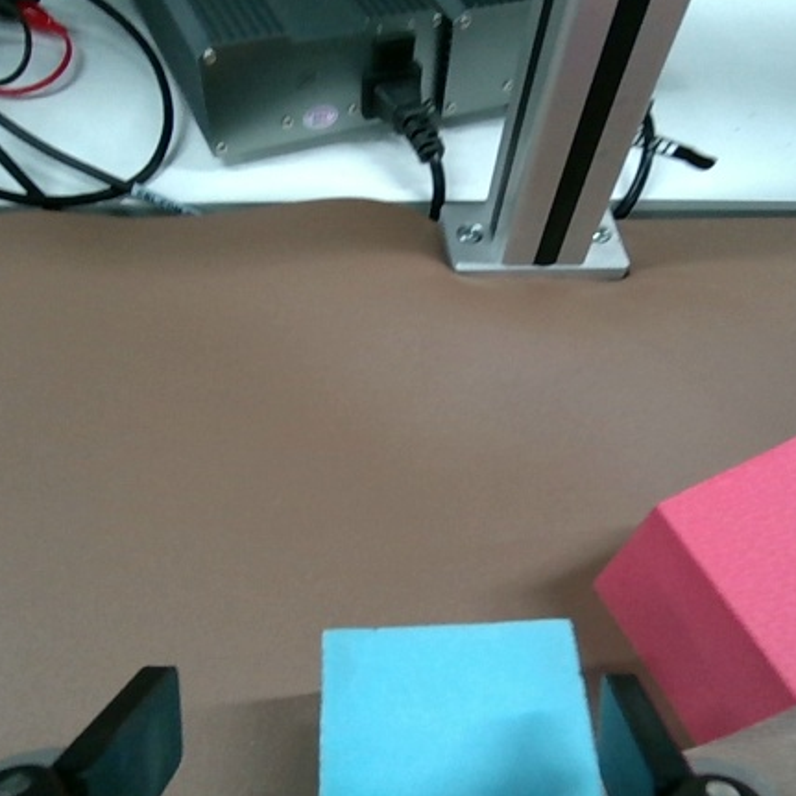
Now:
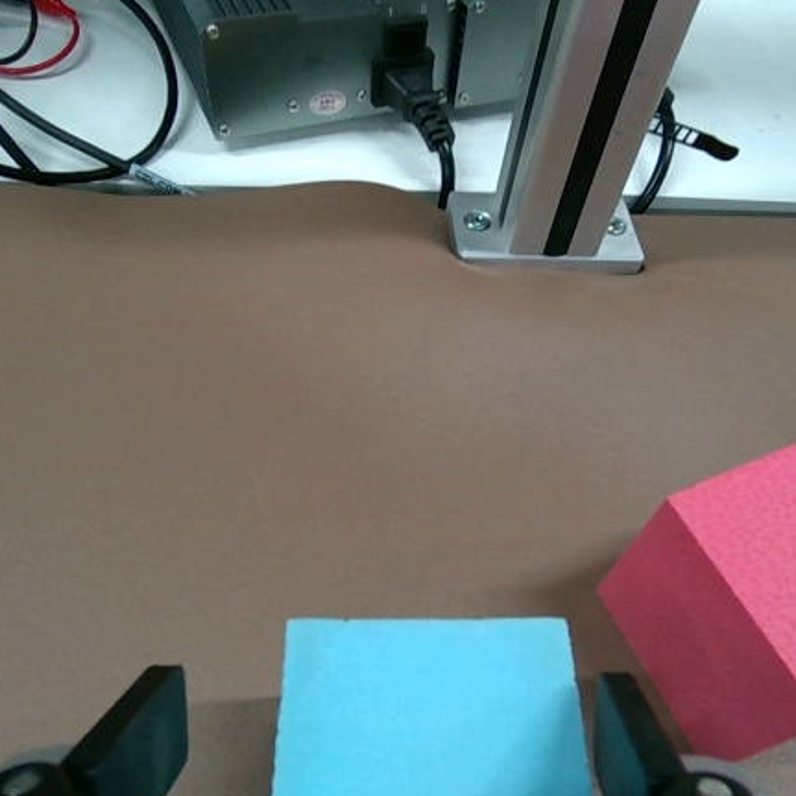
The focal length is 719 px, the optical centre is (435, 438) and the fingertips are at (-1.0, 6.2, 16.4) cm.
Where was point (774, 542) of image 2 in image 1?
[753, 542]
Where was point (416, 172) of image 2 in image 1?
[407, 182]
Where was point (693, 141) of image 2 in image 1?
[672, 152]
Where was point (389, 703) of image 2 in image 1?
[416, 701]
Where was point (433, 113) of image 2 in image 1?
[423, 126]
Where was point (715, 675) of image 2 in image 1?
[703, 661]
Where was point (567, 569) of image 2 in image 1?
[567, 566]
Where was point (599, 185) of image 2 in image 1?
[586, 199]
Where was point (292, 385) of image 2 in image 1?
[302, 399]
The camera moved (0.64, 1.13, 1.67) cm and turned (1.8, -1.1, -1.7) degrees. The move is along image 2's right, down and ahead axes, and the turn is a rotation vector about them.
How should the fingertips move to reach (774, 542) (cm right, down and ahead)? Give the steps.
Match in image 1: (753, 542)
Lens distortion: small
Corrected for the turn = (753, 542) rotated by (-1.8, 1.1, 1.7) degrees = (768, 576)
Parallax in y = 576 − 542 = 34 px
Pixels from centre = 576 − 438 = 138 px
Depth = (focal length × move down − pixels from centre × move ahead) / parallax = (719 × 1.13 − 138 × 1.67) / 34 = (812.47 − 230.46) / 34 = 582.01 / 34 = 17.1 cm
Right of the camera = (x − centre x) × depth / focal length = (774 − 435) × 17.1 / 719 = 8.1 cm
Down from the camera = (y − centre y) × depth / focal length = (542 − 438) × 17.1 / 719 = 2.5 cm
Offset = (right, down, depth) − fingertips = (8.1, 2.5, 17.1) − (-1.0, 6.2, 16.4) = (9.1, -3.7, 0.7) cm
Between the fingers? no
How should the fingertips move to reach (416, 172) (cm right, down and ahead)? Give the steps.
Match in image 1: (407, 182)
Lens distortion: small
Corrected for the turn = (407, 182) rotated by (-1.8, 1.1, 1.7) degrees = (428, 207)
Parallax in y = 207 − 172 = 35 px
Pixels from centre = 207 − 438 = -231 px
Depth = (focal length × move down − pixels from centre × move ahead) / parallax = (719 × 1.13 − (-231) × 1.67) / 35 = (812.47 − (-385.77)) / 35 = 1198.24 / 35 = 34.2 cm
Right of the camera = (x − centre x) × depth / focal length = (416 − 435) × 34.2 / 719 = -0.9 cm
Down from the camera = (y − centre y) × depth / focal length = (172 − 438) × 34.2 / 719 = -12.7 cm
Offset = (right, down, depth) − fingertips = (-0.9, -12.7, 34.2) − (-1.0, 6.2, 16.4) = (0.1, -18.9, 17.8) cm
Between the fingers? no
